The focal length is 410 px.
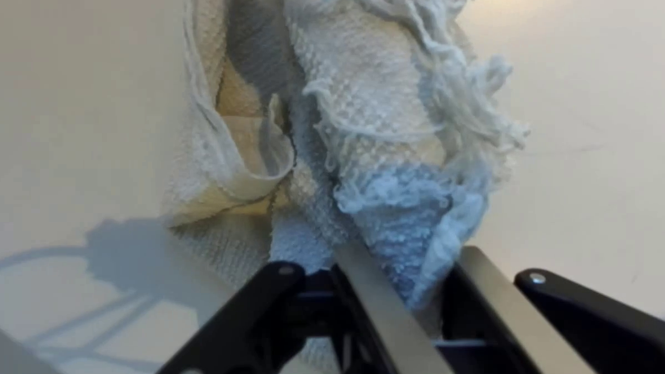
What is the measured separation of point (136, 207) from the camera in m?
0.272

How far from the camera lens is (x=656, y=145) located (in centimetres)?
22.3

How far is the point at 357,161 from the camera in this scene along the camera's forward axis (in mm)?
120

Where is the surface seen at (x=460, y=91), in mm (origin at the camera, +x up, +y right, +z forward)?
(27, 36, 116)

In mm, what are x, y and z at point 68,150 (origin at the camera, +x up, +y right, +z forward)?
(24, -175, 268)

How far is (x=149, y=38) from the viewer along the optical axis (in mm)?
244

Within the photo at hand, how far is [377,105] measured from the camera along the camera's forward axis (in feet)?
0.391

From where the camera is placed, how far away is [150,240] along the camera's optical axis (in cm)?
27.6

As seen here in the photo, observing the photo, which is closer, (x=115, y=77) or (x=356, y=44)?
(x=356, y=44)

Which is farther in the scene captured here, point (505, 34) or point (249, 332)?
point (505, 34)

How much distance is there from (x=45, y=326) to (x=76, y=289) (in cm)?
4.4

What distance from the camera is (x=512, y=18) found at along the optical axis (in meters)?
0.217

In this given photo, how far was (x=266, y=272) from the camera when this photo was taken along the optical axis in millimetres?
116

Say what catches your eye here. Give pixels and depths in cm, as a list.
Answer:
- bunched towel (368,91): 12.1 cm

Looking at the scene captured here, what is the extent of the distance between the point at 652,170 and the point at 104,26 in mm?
326

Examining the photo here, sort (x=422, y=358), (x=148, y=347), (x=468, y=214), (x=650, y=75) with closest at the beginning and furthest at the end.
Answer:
(x=422, y=358), (x=468, y=214), (x=650, y=75), (x=148, y=347)

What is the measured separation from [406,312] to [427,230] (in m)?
0.031

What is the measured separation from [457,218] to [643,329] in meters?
0.051
